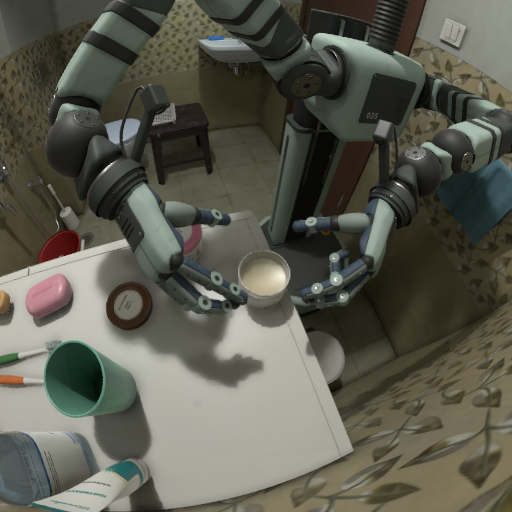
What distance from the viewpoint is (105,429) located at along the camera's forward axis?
8.93 inches

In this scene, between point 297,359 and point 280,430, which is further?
point 297,359

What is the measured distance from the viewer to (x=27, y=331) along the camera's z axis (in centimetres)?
27.5

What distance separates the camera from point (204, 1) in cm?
20.5

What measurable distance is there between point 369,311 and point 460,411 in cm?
119.7

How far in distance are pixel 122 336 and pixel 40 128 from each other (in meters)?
1.444

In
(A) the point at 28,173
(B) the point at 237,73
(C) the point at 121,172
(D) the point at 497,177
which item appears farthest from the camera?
(B) the point at 237,73

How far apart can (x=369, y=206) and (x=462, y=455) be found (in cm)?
26.9

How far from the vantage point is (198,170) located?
181.4 cm

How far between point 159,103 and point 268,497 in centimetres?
39.5

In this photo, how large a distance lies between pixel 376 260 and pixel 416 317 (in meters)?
0.996

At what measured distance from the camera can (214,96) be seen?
73.37 inches

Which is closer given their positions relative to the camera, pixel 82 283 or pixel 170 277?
pixel 170 277

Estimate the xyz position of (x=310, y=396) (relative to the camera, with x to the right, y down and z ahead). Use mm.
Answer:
(67, 172, 276)

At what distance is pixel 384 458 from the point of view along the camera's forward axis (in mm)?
179

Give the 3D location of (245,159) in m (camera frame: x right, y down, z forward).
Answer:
(-0.083, -0.763, 1.920)

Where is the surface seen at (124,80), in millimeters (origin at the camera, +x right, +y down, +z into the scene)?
(-1010, -1347, 1453)

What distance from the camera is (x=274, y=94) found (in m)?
1.764

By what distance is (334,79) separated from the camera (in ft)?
1.238

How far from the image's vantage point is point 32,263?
3.227 ft

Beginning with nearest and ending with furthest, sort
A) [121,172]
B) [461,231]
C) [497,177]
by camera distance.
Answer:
[121,172] < [497,177] < [461,231]

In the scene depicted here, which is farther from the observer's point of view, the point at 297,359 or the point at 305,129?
the point at 305,129

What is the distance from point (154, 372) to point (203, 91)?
216.3 cm
